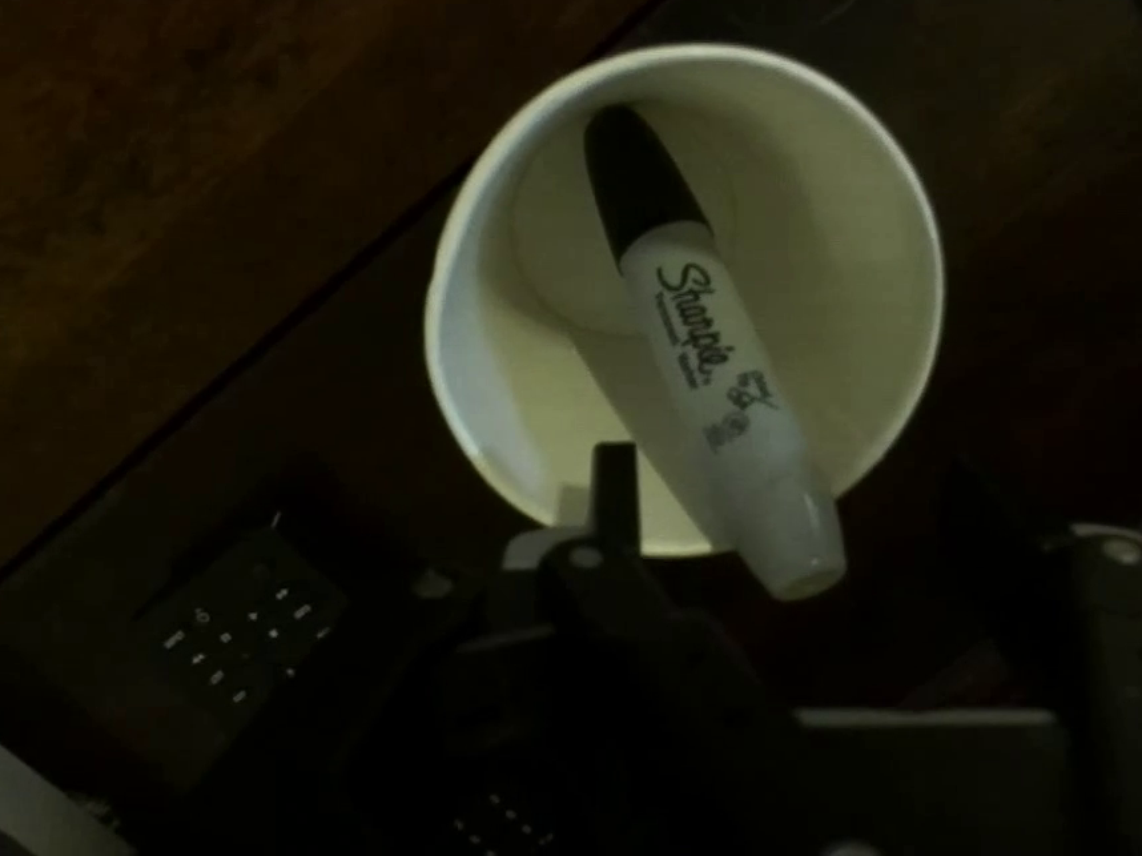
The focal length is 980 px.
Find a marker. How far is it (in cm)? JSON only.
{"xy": [772, 501], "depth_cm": 16.9}
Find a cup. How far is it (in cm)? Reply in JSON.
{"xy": [796, 168], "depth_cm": 20.4}
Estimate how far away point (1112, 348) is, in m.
0.299
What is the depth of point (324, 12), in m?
0.250
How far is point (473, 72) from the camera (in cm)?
25.7
